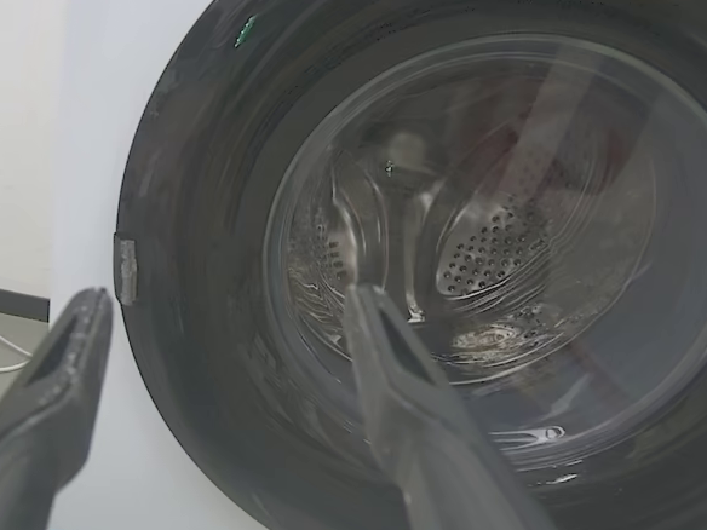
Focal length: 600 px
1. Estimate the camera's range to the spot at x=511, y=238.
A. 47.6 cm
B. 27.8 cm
A
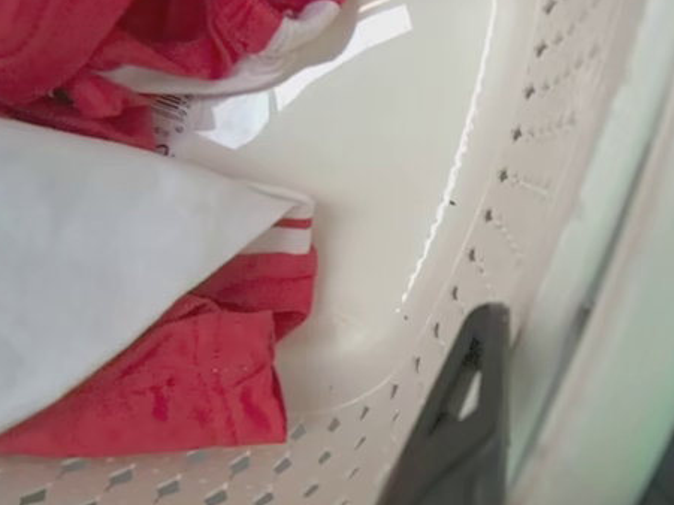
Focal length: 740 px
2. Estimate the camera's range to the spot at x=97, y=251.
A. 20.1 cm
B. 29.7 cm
A
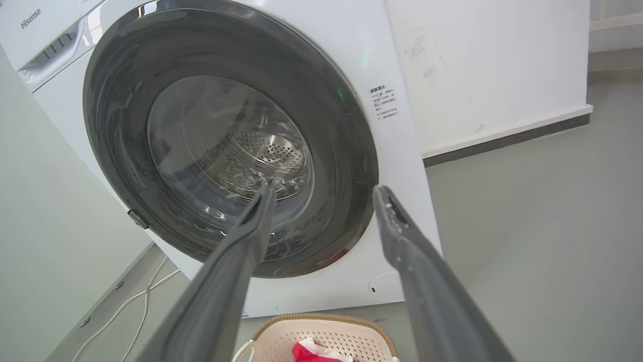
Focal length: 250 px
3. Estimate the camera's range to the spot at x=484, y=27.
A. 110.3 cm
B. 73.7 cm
B
